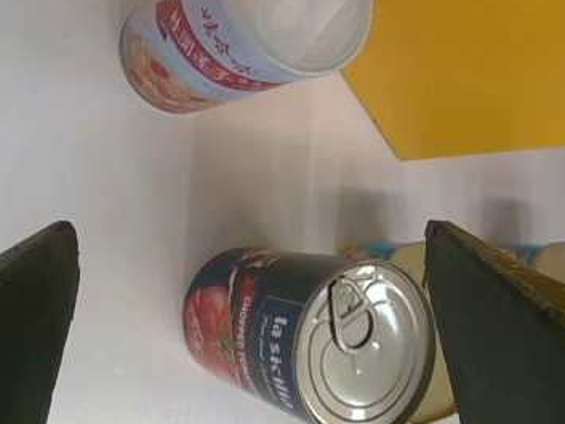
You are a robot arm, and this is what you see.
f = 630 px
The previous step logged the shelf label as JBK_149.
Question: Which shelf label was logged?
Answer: JBK_149

Question: Estimate the camera's range to the slim can at (245, 13). Give it in cm. No need to be exact.
Answer: 21 cm

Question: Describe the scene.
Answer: A dark can of chopped tomatoes with a ring-pull lid lies on a pale surface between two dark gripper fingers. A pale-blue and red can with Chinese writing is at the top, next to a flat yellow object. More items with blue sides and cream-coloured ends are partly hidden at the right.

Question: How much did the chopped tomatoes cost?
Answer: Can't tell from the photo.

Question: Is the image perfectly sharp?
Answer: No, it looks somewhat soft and grainy.

Question: Is it the case that the round tin at (327, 343) is closer to the camera than pixel (72, 336)?
Answer: yes

